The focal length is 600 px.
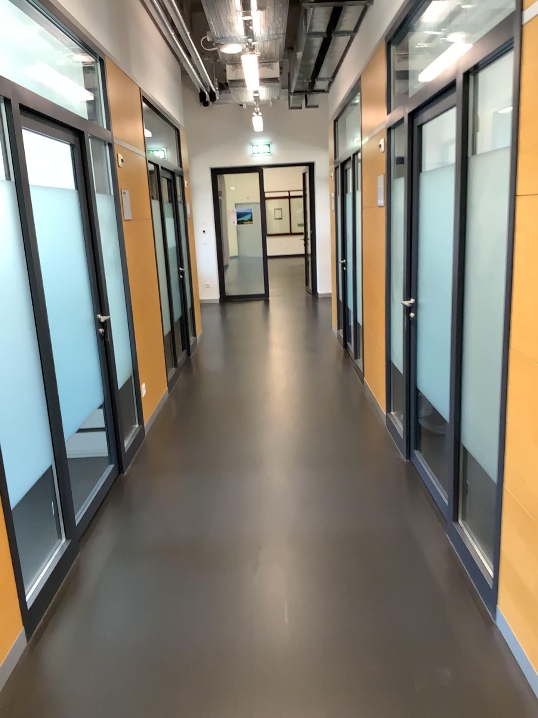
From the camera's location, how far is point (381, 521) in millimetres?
3035

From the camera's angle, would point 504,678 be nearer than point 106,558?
Yes

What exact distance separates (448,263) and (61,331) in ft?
6.47

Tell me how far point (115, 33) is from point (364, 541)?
3.80 m

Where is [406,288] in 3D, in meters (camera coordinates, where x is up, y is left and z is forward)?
(0.37, -0.83, 3.59)

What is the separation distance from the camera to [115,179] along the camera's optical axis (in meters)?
4.02

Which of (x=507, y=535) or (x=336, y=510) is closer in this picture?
(x=507, y=535)

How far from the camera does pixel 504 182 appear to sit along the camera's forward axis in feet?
6.37

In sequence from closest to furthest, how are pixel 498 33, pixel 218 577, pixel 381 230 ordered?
pixel 498 33 → pixel 218 577 → pixel 381 230

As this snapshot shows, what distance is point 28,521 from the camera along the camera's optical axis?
2.35m

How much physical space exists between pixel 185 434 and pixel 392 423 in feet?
4.94

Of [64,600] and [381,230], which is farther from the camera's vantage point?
[381,230]

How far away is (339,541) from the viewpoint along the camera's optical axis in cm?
287

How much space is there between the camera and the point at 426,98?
2914 millimetres

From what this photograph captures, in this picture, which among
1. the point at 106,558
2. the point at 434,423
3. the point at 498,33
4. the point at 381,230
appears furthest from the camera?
the point at 381,230

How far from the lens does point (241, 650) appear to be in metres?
2.19

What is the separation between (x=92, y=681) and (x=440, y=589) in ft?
4.55

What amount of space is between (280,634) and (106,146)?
3109mm

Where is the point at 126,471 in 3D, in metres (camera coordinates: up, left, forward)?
(-0.76, 0.90, 3.80)

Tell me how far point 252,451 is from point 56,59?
124 inches

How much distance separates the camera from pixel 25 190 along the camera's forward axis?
101 inches

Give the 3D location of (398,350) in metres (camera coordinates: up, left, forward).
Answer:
(0.00, -0.82, 3.79)

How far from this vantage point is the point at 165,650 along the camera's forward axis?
221 cm
